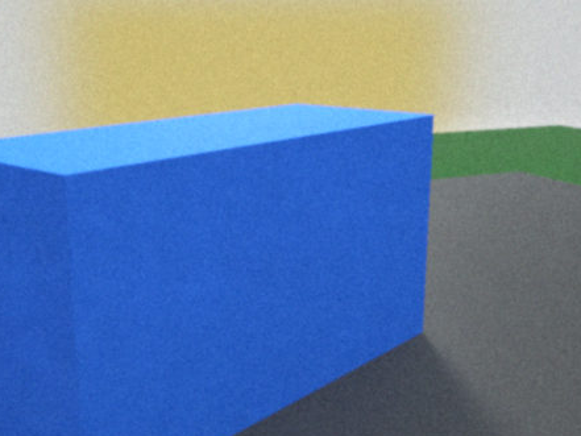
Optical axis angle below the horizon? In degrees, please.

13 degrees

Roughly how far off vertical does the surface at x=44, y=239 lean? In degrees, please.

0 degrees

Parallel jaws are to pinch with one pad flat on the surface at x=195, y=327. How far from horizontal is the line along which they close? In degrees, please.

0 degrees

